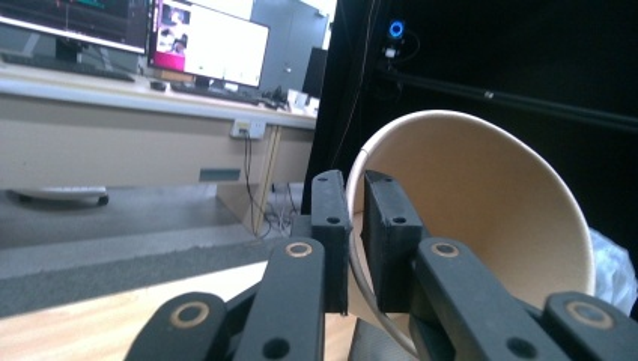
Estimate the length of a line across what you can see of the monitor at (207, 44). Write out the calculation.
Actual size ≈ 59.1 cm
Opposite edges: (151, 34), (263, 55)
Apparent size = √((263 - 151)² + (55 - 34)²) = 114 px
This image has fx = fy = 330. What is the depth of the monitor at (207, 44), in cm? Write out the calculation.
Distance = focal length × actual size / apparent size = 330 × 59.1 / 114 = 171.1 cm
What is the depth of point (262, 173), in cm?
180.7
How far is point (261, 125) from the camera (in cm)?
166.5
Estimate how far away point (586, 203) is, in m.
0.996
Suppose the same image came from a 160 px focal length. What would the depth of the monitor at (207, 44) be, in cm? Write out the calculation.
Distance = focal length × actual size / apparent size = 160 × 59.1 / 114 = 82.9 cm
